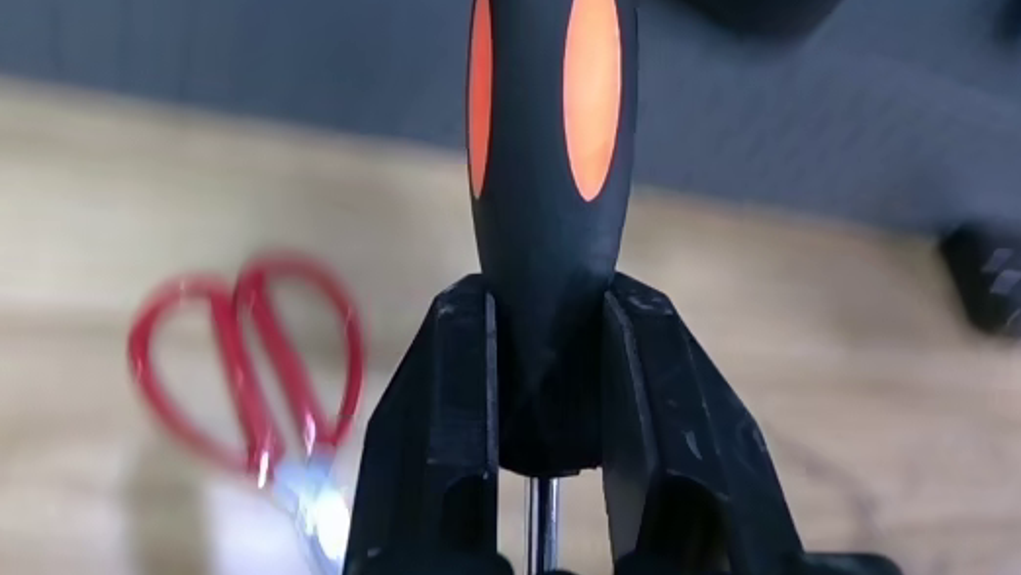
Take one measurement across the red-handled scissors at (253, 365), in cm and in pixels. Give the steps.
Real size ≈ 9.3 cm
Edges: (157, 414), (356, 314)
Apparent size = sqrt((356 - 157)^2 + (414 - 314)^2) = 223 px
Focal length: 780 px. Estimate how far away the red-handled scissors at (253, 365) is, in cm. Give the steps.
Distance from the camera = focal length * real size / apparent size = 780 * 9.3 / 223 = 32.5 cm
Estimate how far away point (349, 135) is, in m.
0.364
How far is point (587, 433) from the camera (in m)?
0.119
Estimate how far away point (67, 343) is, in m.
0.298
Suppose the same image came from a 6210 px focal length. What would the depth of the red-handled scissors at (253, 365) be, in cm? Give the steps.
Distance from the camera = focal length * real size / apparent size = 6210 * 9.3 / 223 = 259.0 cm
